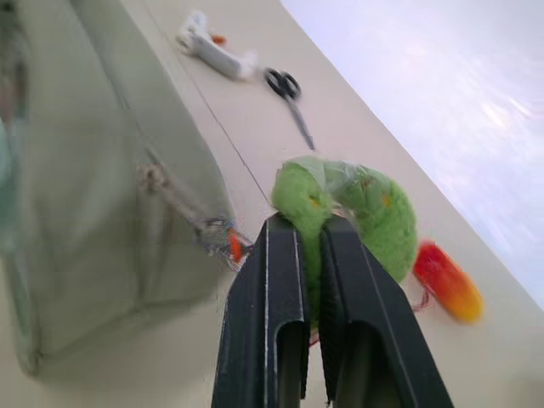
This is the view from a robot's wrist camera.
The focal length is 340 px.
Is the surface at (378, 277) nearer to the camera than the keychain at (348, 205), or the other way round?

The surface at (378, 277).

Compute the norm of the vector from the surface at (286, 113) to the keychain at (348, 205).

40.2 centimetres.

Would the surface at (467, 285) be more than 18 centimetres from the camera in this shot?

Yep.

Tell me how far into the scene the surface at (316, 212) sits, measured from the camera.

8.3 centimetres.

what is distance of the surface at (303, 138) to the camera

46.8 centimetres.

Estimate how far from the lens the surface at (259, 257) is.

7.1 centimetres.

